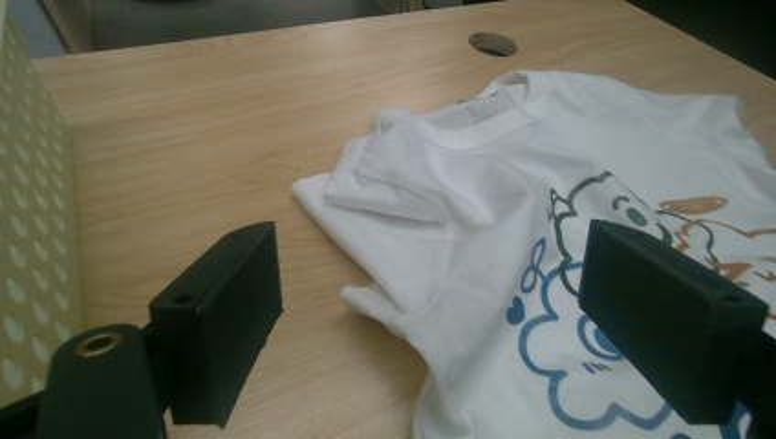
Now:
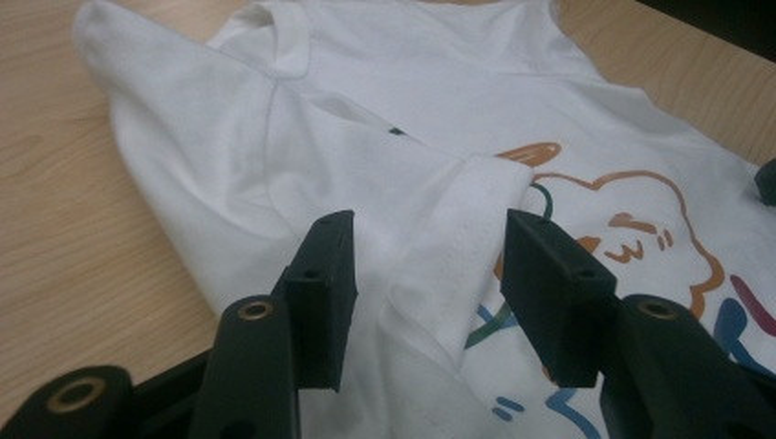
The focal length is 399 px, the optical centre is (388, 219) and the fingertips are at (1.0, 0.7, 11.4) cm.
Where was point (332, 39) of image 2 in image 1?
[563, 97]
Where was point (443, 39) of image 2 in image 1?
[643, 111]
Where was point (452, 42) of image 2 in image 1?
[649, 115]
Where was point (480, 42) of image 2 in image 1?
[671, 118]
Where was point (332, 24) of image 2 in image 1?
[564, 88]
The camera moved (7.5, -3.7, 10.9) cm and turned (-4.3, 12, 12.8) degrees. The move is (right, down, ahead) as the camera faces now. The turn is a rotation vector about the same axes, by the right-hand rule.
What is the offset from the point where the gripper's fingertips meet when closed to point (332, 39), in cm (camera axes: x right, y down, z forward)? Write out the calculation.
Match in image 1: (563, 97)
Lens distortion: small
Without the rotation = (563, 97) rotated by (4.3, -12, -12.8) degrees = (442, 46)
Disparity in x = 442 - 332 = 110 px
Pixels from centre = 442 - 388 = 54 px
Depth = (focal length * move right - pixels from centre * move ahead) / disparity = (399 * 7.5 - 54 * 10.9) / 110 = (2992.5 - 588.6) / 110 = 2403.9 / 110 = 21.9 cm
Right of the camera = (x - centre x) * depth / focal length = (332 - 388) * 21.9 / 399 = -3.1 cm
Down from the camera = (y - centre y) * depth / focal length = (39 - 219) * 21.9 / 399 = -9.9 cm
Offset = (right, down, depth) - fingertips = (-3.1, -9.9, 21.9) - (1.0, 0.7, 11.4) = (-4.1, -10.6, 10.5) cm
Is that point where the fingertips would close? no
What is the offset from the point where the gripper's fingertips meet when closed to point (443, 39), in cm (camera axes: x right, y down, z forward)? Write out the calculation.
Match in image 1: (643, 111)
Lens distortion: small
Without the rotation = (643, 111) rotated by (4.3, -12, -12.8) degrees = (513, 49)
Disparity in x = 513 - 443 = 70 px
Pixels from centre = 513 - 388 = 125 px
Depth = (focal length * move right - pixels from centre * move ahead) / disparity = (399 * 7.5 - 125 * 10.9) / 70 = (2992.5 - 1362.5) / 70 = 1630 / 70 = 23.3 cm
Right of the camera = (x - centre x) * depth / focal length = (443 - 388) * 23.3 / 399 = 3.2 cm
Down from the camera = (y - centre y) * depth / focal length = (39 - 219) * 23.3 / 399 = -10.5 cm
Offset = (right, down, depth) - fingertips = (3.2, -10.5, 23.3) - (1.0, 0.7, 11.4) = (2.2, -11.2, 11.9) cm
Is that point where the fingertips would close? no
